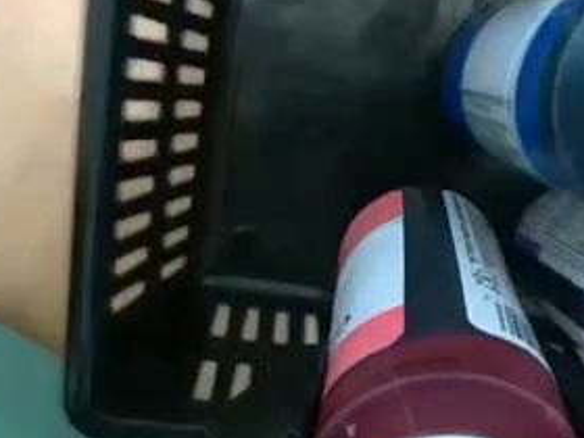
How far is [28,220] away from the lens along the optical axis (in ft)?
0.558

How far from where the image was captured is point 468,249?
0.108 meters

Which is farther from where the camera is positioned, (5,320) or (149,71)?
(5,320)

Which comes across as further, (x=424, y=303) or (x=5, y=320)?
(x=5, y=320)

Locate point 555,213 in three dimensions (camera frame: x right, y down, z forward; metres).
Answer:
(0.054, -0.001, 0.134)

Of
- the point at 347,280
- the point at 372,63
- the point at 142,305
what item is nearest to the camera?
the point at 347,280

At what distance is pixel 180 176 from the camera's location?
0.150 m

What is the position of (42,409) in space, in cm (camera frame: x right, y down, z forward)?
(-4.9, 3.8, 13.7)

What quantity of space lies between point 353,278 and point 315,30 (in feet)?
0.236

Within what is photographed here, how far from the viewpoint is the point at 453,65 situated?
146 millimetres

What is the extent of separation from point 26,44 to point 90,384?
0.084m

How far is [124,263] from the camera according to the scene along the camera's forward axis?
5.83 inches

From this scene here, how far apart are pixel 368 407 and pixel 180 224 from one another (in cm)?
8.7

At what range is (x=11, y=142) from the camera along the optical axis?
16.7 cm

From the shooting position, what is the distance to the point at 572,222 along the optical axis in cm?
12.6

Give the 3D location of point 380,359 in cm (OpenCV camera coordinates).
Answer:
(1.1, 1.7, 7.9)

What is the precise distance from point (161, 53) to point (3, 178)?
63mm

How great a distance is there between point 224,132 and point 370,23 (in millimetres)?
42

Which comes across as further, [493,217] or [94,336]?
[493,217]

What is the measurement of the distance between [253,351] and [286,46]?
0.070 metres

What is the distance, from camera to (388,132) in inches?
6.37

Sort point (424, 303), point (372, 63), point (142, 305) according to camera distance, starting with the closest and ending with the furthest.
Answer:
1. point (424, 303)
2. point (142, 305)
3. point (372, 63)

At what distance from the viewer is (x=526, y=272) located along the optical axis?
13.9cm
